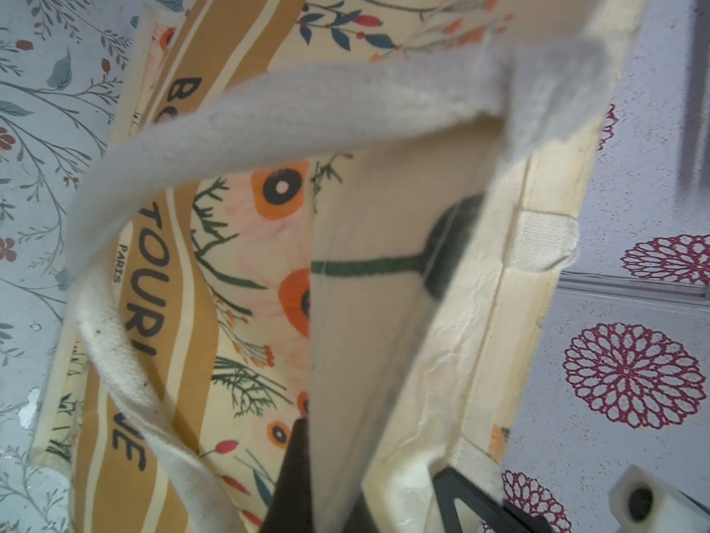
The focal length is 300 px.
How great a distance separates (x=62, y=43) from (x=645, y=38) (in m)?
0.59

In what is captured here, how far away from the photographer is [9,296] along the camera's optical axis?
0.20m

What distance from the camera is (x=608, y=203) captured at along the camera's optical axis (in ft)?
2.01

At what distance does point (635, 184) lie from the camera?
0.56 metres

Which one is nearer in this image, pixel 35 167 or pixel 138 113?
pixel 35 167

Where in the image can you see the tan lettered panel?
(155,286)

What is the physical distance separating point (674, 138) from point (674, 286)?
0.41 metres

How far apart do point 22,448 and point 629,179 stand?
0.84 metres

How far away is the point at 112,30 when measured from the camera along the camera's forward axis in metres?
0.23

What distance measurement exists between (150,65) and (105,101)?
0.168 feet

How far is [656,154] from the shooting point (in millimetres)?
501

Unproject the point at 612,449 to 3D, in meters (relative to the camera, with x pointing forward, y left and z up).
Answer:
(0.669, -0.511, -0.344)

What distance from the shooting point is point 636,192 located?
0.57 metres

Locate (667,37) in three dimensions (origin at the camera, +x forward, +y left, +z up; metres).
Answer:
(0.373, -0.342, 0.237)

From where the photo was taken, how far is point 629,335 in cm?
73.9

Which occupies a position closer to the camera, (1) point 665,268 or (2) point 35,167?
(2) point 35,167

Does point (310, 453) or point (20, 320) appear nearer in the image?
point (310, 453)

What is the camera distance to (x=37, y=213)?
0.680 ft
